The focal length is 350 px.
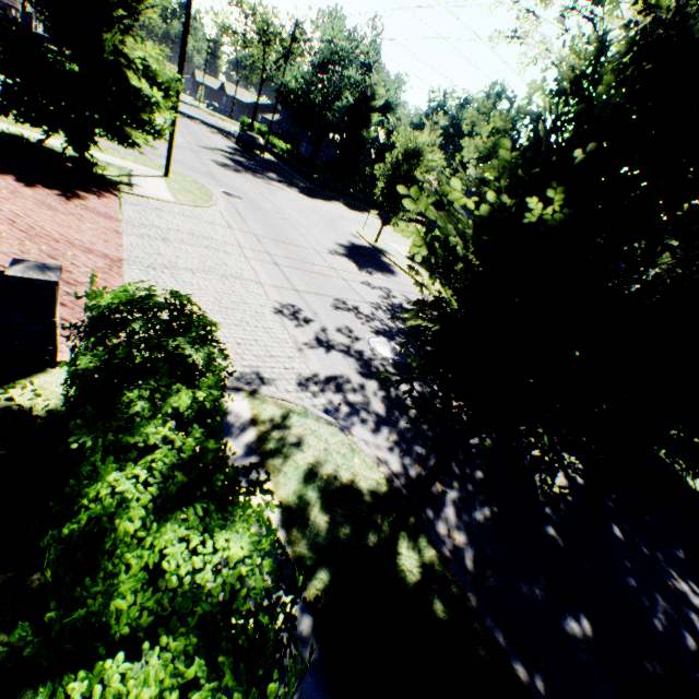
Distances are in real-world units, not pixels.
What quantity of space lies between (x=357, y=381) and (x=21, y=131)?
15.8 metres

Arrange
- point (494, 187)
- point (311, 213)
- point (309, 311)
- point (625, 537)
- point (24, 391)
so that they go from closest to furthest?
point (494, 187) → point (24, 391) → point (625, 537) → point (309, 311) → point (311, 213)

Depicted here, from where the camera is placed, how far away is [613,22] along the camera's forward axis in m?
2.62

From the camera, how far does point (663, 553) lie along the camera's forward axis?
6.66m

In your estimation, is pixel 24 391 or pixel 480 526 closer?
pixel 24 391

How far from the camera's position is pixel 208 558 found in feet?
6.35

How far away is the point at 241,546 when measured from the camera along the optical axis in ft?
7.48

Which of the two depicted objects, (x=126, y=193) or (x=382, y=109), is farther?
(x=382, y=109)

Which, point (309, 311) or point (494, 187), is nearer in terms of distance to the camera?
point (494, 187)

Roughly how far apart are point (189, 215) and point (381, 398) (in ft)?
32.4

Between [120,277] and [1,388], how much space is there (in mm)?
3924

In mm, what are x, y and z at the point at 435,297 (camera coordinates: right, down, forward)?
(953, -576, 3883)

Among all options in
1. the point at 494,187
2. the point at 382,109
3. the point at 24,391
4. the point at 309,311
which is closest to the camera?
the point at 494,187

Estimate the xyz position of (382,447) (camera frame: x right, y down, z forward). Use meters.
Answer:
(0.58, 1.70, 6.08)

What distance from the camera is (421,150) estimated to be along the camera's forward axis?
731 inches

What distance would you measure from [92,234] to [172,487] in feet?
28.0

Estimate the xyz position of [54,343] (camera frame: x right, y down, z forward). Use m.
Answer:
(-3.78, -0.08, 4.48)

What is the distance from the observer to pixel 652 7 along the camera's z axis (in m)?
2.13

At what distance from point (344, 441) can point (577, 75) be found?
5.05m

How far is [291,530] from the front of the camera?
4.11m

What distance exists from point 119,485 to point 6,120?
18392 millimetres

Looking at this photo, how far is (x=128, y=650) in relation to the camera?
2.83 metres

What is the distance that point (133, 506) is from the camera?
6.73 feet
